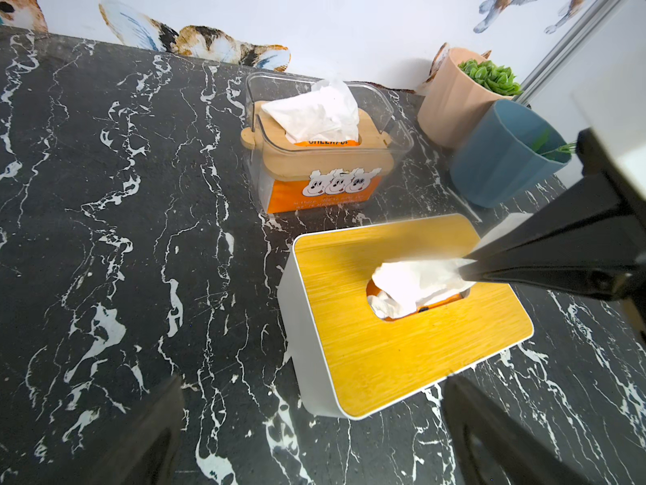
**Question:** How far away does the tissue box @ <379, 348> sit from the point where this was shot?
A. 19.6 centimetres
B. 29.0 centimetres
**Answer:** A.

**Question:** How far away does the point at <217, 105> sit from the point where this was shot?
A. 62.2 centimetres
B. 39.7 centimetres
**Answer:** B.

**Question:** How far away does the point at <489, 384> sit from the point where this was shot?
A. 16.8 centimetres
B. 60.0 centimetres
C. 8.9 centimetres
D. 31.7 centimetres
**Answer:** D.

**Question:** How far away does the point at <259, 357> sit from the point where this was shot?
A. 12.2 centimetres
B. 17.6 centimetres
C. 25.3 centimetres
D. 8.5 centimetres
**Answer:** C.

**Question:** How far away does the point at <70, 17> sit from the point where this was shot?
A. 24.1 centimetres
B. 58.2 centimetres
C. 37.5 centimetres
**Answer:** C.

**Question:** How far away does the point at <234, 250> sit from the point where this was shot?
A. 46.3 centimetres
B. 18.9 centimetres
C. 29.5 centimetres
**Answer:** C.

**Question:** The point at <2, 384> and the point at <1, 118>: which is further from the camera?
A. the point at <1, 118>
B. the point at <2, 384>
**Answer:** A.

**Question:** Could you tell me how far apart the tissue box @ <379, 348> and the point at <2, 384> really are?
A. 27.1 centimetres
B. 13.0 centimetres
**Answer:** A.

